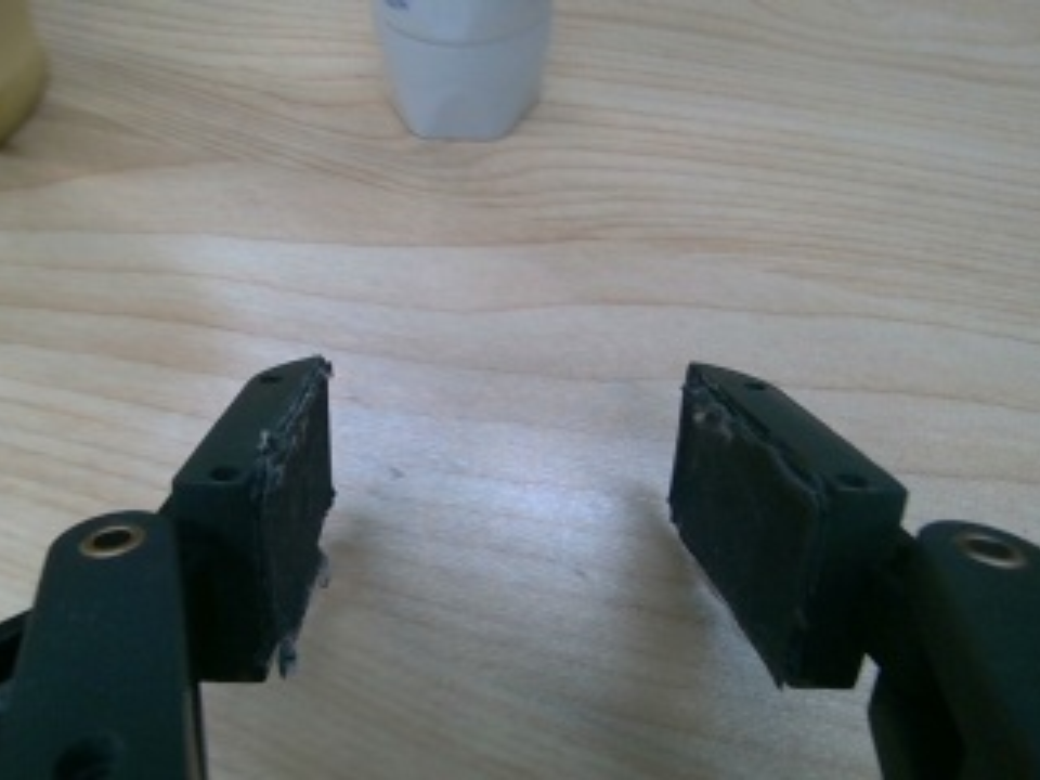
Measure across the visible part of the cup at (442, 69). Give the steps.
Real size ≈ 3.2 cm
Endpoints: (388, 69), (541, 69)
Size in pixels = 541 - 388 = 153 px
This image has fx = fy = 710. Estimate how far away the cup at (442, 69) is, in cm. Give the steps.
Distance = focal length · real size / size in pixels = 710 · 3.2 / 153 = 14.8 cm
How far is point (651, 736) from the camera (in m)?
0.098
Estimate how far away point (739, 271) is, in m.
0.138
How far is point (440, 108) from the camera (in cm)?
15.1
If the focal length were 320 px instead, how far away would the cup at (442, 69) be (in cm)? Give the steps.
Distance = focal length · real size / size in pixels = 320 · 3.2 / 153 = 6.7 cm
